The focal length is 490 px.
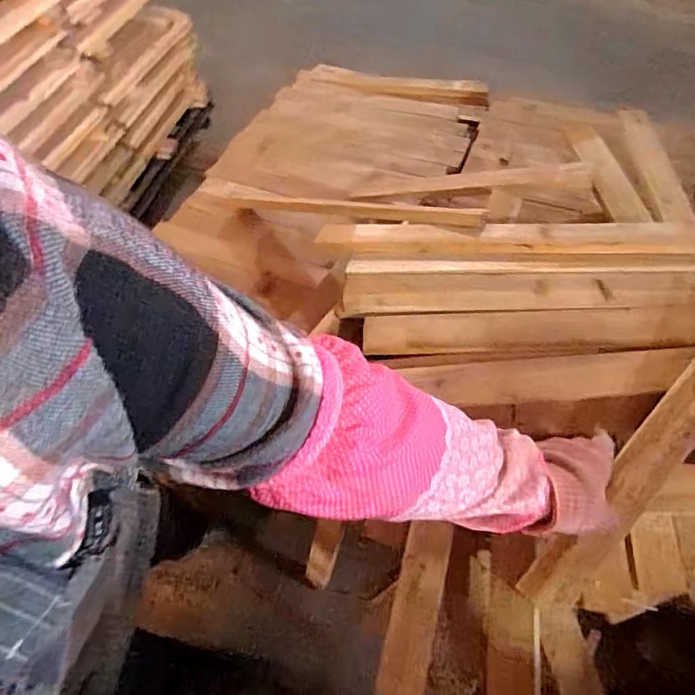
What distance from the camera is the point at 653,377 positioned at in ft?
1.80

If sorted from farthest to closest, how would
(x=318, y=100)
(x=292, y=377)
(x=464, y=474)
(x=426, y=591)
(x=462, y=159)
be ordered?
(x=318, y=100)
(x=462, y=159)
(x=426, y=591)
(x=464, y=474)
(x=292, y=377)

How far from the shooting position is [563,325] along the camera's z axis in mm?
598

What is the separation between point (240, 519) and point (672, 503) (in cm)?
92.0

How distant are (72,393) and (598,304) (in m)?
0.61

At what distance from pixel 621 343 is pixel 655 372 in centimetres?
5.0

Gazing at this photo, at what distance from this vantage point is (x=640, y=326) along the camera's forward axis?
0.58 meters

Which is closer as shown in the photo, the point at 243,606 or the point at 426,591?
the point at 426,591

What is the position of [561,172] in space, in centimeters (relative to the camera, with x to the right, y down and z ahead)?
(35.0, -28.6, 75.7)

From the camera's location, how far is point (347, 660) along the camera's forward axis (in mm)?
1046

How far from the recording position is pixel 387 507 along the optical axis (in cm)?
30.6

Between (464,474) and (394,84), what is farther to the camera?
(394,84)

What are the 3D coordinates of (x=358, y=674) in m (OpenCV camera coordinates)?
(0.025, 0.663, 1.029)

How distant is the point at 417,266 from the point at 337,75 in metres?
0.87

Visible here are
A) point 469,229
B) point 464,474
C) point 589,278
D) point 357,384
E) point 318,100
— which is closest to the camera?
point 357,384

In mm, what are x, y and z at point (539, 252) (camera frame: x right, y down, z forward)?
(267, -133, 652)

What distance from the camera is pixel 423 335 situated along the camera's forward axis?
2.124 ft

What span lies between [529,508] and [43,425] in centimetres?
34.9

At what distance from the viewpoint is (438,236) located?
0.71 metres

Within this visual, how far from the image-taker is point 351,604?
1094 mm

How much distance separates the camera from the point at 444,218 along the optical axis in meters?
0.73

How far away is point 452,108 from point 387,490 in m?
1.15

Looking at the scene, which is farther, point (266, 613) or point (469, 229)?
point (266, 613)
